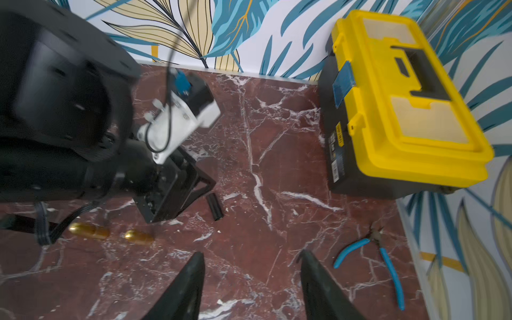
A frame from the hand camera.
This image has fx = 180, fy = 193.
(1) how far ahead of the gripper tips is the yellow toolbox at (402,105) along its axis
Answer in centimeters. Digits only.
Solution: 21.2
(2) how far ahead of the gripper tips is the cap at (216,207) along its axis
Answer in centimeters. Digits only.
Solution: 21.5
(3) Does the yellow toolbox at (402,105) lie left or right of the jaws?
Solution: right
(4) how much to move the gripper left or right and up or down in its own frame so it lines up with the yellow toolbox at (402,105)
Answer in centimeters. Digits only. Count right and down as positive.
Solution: [22.3, -3.3]
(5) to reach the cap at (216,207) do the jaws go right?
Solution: Nope.
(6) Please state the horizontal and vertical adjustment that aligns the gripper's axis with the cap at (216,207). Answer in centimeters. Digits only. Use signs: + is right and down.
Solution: [-7.2, 15.3]
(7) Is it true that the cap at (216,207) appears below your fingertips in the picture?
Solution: Nope.
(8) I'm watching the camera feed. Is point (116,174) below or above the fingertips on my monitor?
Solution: Above.
